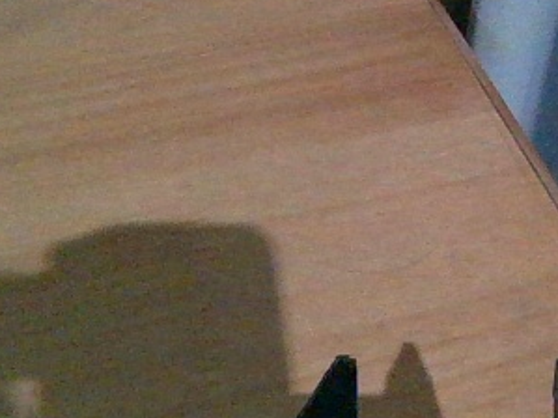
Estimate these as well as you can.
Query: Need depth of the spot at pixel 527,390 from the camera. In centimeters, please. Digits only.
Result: 15.4
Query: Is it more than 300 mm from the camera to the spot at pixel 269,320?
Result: no
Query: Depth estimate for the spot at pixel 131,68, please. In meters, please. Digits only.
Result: 0.239
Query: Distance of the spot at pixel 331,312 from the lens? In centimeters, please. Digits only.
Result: 17.2
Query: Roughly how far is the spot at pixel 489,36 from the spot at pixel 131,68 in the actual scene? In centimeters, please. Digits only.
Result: 18.0
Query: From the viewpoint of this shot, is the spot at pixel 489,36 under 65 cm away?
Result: yes
